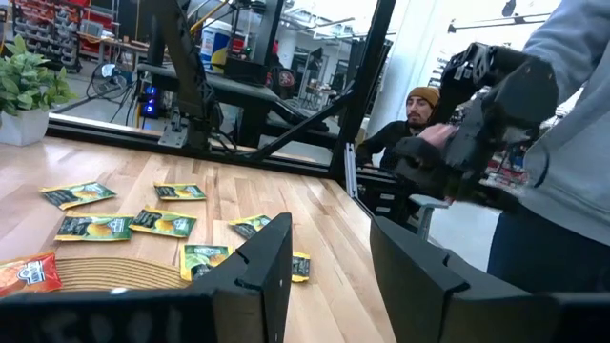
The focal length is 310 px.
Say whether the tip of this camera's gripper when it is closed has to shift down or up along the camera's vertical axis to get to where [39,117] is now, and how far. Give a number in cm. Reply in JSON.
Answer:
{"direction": "up", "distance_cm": 12.4}

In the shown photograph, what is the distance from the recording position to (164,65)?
1.047 metres

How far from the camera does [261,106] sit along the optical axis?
1.088 m

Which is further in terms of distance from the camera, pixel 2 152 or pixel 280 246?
pixel 2 152

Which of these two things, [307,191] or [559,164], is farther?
[307,191]

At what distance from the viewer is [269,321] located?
0.222ft

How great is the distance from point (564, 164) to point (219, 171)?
63.2 cm

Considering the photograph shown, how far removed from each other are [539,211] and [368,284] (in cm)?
32.0

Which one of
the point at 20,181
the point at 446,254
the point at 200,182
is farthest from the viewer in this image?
the point at 200,182

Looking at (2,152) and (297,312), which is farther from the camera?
(2,152)

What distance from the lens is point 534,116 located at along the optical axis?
0.295 metres

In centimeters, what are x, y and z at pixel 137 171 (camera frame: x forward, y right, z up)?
(57.9, -32.1, 0.7)

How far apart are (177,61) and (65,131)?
0.275 meters

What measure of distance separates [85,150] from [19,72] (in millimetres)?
157

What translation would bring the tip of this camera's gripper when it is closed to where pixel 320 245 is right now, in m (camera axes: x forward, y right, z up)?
(0.400, 0.011, -0.097)

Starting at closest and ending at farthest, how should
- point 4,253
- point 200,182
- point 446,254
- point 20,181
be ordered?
point 446,254
point 4,253
point 20,181
point 200,182

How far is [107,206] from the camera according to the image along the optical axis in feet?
1.481

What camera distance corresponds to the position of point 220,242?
0.444 metres

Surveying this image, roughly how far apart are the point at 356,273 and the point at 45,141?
0.630 metres

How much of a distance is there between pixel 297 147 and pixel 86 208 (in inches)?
20.93

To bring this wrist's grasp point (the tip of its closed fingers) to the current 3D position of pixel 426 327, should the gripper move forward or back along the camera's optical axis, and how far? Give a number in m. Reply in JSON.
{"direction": "back", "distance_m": 0.041}

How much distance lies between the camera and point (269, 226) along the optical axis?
0.305 feet

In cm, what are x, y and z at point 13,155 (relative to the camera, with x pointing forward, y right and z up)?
(51.0, -49.0, 3.2)

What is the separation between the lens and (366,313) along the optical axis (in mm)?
384

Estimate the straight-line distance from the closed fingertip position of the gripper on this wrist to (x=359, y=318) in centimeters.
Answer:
31.1

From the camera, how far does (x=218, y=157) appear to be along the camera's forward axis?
0.741 meters

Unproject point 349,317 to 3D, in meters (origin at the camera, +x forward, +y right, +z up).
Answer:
(0.371, 0.050, -0.172)
